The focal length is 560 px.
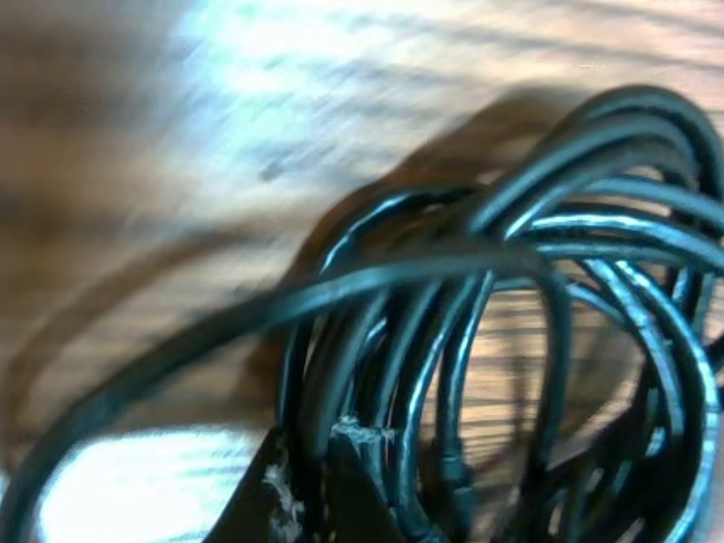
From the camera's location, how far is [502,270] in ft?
0.309

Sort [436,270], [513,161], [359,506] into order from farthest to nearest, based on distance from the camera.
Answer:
[513,161] → [436,270] → [359,506]

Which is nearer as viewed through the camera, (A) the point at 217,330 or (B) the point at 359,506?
(B) the point at 359,506

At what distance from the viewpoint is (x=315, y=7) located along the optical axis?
8.5 cm

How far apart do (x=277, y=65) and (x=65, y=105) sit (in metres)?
0.032

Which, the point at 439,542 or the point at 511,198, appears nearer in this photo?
the point at 511,198

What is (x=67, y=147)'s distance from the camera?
7.5cm

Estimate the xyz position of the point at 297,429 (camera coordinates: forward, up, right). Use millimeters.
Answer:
(90, -26, -11)

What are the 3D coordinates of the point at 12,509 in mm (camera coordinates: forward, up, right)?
(86, -39, -57)

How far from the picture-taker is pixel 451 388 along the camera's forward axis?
0.355 ft

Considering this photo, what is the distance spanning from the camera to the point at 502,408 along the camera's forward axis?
5.21 inches

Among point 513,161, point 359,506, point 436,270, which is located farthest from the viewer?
point 513,161

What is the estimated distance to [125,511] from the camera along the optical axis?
0.097 metres

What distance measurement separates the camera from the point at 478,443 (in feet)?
0.435

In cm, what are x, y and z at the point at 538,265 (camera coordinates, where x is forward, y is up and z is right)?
(10.0, 0.1, 3.1)

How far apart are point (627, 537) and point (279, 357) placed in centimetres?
9.1

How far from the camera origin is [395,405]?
10.1 cm

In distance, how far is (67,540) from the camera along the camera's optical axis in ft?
0.308

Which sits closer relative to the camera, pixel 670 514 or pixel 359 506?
pixel 359 506

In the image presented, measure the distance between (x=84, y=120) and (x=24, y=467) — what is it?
56 millimetres

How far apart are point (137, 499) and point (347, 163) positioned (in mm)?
71

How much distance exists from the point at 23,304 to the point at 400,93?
70 millimetres
